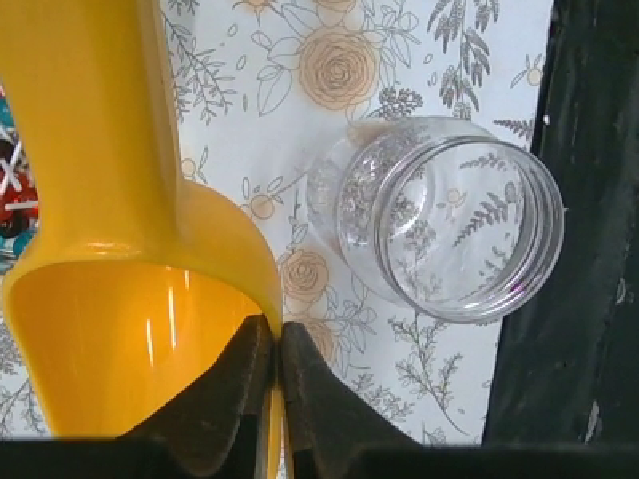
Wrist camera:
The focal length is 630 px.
Input: Between the spot at x=83, y=154 and the spot at x=369, y=251, which is further from where the shot was taken?
Output: The spot at x=369, y=251.
Input: How distant is the spot at x=10, y=198 from the spot at x=369, y=251? (in centimeters)
Output: 17.3 centimetres.
Input: Tell me whether the spot at x=325, y=163 is closer to the camera than the spot at x=591, y=331.
Output: Yes.
Input: Estimate the camera's range to the spot at x=462, y=245. (in centimeters)
Output: 34.1 centimetres.
Input: how far away is the spot at x=464, y=267 from the camera in this shot
(in centimeters)
Output: 34.4 centimetres.
Input: distance from camera to the spot at x=10, y=198? (in centimeters)
Output: 27.8 centimetres.
Input: Tell me the distance between the spot at x=83, y=154 and the spot at x=464, y=267. (in centimeters)
Output: 27.6 centimetres.
